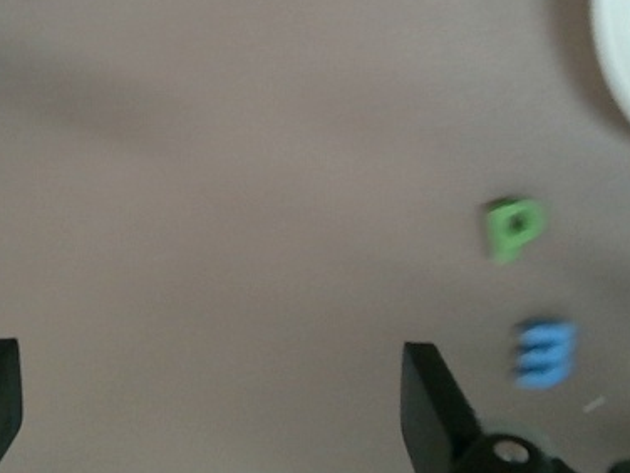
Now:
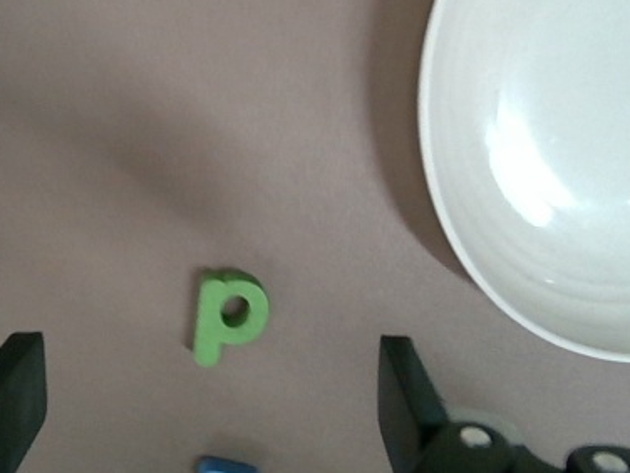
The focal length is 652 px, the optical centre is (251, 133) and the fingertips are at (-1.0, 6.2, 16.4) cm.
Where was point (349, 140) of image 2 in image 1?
[540, 64]
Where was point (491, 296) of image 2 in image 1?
out of view
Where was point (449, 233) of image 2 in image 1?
out of view
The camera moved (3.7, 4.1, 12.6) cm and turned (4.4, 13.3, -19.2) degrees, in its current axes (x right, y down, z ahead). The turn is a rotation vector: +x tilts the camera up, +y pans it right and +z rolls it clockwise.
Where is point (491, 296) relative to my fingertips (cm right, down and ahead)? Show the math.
Same point in image 1: out of view, so can't triangulate
Estimated depth ~ 21.1 cm
Right of the camera = (x - centre x) * depth / focal length = (491 - 251) * 21.1 / 652 = 7.8 cm
Down from the camera = (y - centre y) * depth / focal length = (296 - 133) * 21.1 / 652 = 5.3 cm
Offset = (right, down, depth) - fingertips = (7.8, 5.3, 21.1) - (-1.0, 6.2, 16.4) = (8.8, -0.9, 4.7) cm
If I closed now, would that point be between the fingertips? no
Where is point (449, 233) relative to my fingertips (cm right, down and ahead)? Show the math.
Same point in image 1: out of view, so can't triangulate
Estimated depth ~ 20.6 cm
Right of the camera = (x - centre x) * depth / focal length = (449 - 251) * 20.6 / 652 = 6.3 cm
Down from the camera = (y - centre y) * depth / focal length = (233 - 133) * 20.6 / 652 = 3.2 cm
Offset = (right, down, depth) - fingertips = (6.3, 3.2, 20.6) - (-1.0, 6.2, 16.4) = (7.3, -3.0, 4.2) cm
If I closed now, would that point be between the fingertips? no
